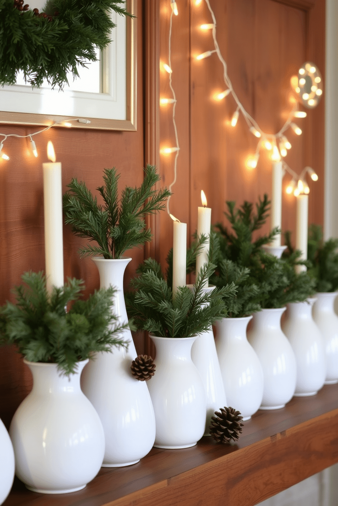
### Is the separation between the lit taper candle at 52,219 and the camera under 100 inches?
Yep.

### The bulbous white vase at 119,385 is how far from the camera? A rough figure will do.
I'd estimate 120 centimeters.

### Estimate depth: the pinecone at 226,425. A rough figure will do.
It's about 127 centimeters away.

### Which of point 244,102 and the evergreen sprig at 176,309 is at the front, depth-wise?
It looks like the evergreen sprig at 176,309 is nearer.

